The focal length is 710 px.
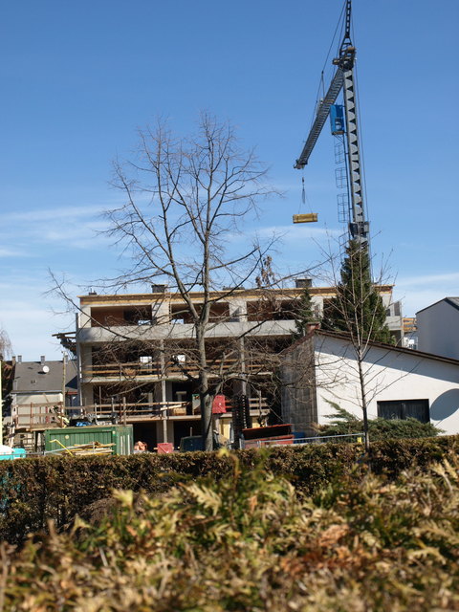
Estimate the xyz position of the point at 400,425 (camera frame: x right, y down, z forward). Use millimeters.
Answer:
(5018, 3500, 20797)

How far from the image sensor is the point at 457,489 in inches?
189

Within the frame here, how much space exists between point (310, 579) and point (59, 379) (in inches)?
2313

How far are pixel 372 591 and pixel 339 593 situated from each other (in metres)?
0.16

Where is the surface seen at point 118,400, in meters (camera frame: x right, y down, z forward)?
(-6.09, 5.15, 38.66)

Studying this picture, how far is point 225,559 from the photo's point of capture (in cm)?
356

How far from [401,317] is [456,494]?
143 feet

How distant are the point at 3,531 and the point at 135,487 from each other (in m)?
2.53

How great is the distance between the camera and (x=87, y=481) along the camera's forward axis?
13.4 m

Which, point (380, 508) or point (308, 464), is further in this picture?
point (308, 464)

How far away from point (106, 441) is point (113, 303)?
22.7 metres

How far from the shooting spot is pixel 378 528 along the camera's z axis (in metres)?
4.05

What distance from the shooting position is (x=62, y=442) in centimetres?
2256

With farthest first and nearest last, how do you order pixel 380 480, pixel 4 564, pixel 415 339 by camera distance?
1. pixel 415 339
2. pixel 380 480
3. pixel 4 564

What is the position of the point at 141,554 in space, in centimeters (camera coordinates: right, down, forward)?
(-46, 129, 369)

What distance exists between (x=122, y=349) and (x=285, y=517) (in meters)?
13.7

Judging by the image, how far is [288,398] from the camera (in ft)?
94.6

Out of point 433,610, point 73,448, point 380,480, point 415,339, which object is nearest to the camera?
point 433,610

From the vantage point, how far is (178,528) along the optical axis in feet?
12.9

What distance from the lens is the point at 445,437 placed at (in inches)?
598

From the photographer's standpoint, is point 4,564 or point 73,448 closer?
point 4,564

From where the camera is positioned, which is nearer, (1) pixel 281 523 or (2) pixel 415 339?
(1) pixel 281 523

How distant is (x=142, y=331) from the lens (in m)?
17.5
